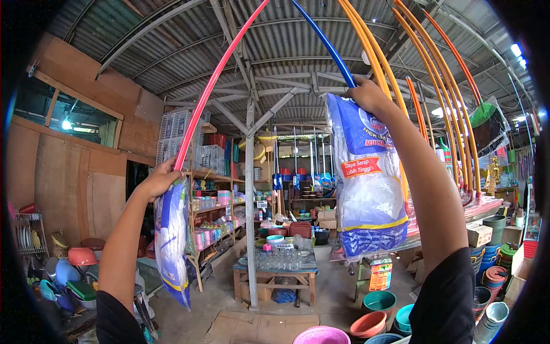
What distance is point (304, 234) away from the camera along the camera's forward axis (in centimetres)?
292.2

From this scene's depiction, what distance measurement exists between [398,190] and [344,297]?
2.517 metres

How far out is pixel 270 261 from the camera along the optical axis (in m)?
2.145

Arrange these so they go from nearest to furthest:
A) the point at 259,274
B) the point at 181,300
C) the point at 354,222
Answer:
the point at 354,222
the point at 181,300
the point at 259,274

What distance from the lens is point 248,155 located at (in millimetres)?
2005

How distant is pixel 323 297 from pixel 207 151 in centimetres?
285.8

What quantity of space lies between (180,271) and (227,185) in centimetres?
385.0

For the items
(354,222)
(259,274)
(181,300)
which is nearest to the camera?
(354,222)

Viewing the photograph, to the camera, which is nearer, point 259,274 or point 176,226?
point 176,226

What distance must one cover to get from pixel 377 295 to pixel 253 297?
1.473 metres

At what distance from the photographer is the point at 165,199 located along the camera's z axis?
33.8 centimetres

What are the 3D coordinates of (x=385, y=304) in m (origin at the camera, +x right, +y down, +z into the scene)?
(1.202, 1.430, 1.247)

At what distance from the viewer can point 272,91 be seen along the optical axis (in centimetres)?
191.8

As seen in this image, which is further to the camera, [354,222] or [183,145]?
[183,145]

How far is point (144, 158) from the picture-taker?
202.0 centimetres

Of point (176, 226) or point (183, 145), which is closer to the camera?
point (176, 226)

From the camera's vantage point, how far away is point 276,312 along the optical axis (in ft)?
5.638

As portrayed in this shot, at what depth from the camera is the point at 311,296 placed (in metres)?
1.844

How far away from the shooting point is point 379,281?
1.474 metres

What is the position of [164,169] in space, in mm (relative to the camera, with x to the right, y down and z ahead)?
(-268, -11, 364)

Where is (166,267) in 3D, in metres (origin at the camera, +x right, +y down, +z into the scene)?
(-0.254, 0.215, 0.307)

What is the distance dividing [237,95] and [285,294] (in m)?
2.936

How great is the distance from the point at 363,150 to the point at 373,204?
0.298ft
